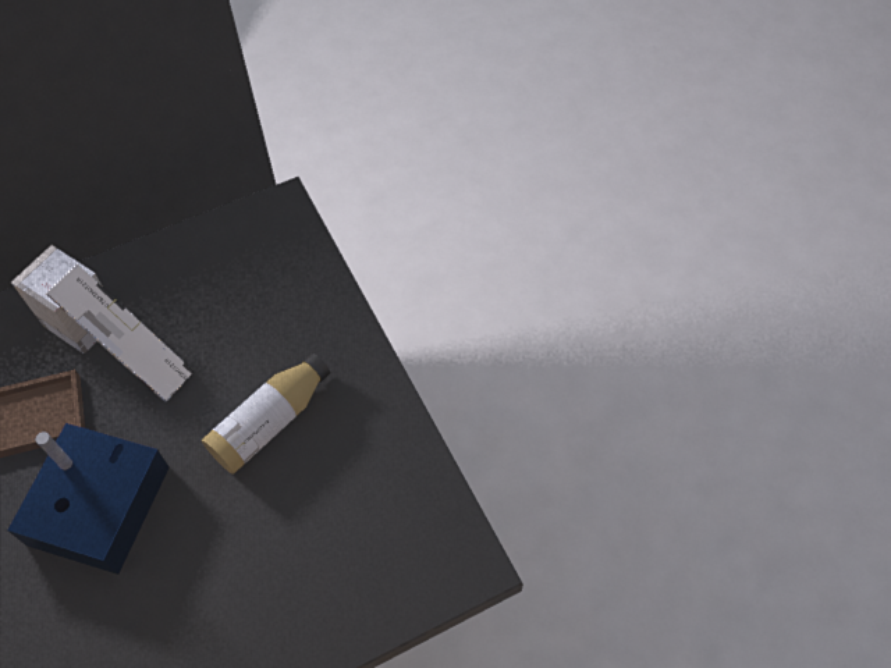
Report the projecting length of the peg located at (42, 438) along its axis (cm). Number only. 6.2
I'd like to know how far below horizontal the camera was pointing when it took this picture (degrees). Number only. 60
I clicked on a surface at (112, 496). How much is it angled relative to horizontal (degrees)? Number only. 0
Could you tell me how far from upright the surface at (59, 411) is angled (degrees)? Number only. 90
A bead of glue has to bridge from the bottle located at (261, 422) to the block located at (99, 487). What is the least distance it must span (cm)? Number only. 4.0
